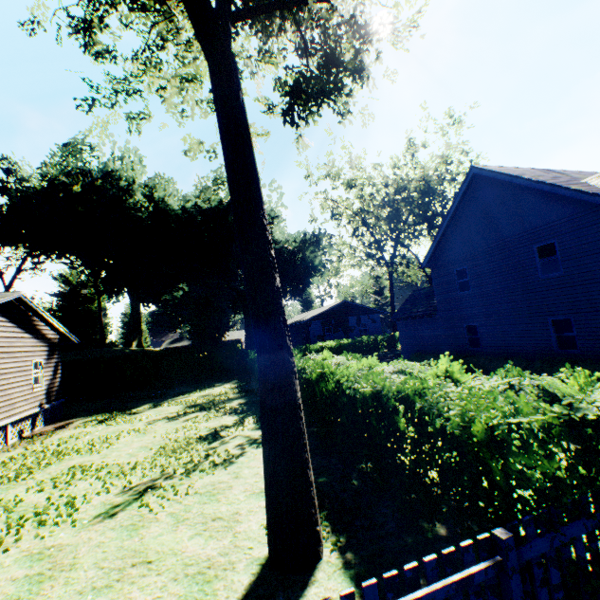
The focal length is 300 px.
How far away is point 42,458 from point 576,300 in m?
21.8

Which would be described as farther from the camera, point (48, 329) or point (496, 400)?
point (48, 329)

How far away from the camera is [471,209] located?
1781 centimetres

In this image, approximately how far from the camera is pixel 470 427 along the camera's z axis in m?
5.08

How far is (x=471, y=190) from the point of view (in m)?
17.7

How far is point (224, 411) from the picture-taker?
1445 centimetres

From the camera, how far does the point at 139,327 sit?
45.6 metres

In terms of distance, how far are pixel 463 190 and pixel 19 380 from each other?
2511cm

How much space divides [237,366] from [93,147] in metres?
36.2

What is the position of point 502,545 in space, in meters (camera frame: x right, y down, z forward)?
(1.80, 2.18, 2.69)

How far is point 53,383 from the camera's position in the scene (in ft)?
57.0

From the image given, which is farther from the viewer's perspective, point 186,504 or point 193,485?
point 193,485

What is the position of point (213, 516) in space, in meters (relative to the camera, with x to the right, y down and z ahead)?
(-1.67, 4.19, 5.87)

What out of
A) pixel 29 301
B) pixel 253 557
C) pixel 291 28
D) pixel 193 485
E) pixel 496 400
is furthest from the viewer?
pixel 29 301

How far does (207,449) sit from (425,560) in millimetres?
8279

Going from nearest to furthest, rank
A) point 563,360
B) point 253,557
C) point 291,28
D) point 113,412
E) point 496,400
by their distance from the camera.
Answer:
1. point 496,400
2. point 253,557
3. point 291,28
4. point 563,360
5. point 113,412

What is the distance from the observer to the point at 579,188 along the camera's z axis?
12.6m

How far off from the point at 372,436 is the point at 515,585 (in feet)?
10.6

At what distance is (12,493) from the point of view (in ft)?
26.5

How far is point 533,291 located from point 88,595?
60.6 ft

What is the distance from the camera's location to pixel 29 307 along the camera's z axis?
15.3 metres

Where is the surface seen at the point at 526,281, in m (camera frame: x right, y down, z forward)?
(11.30, -0.93, 15.12)

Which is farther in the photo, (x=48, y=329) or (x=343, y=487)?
(x=48, y=329)
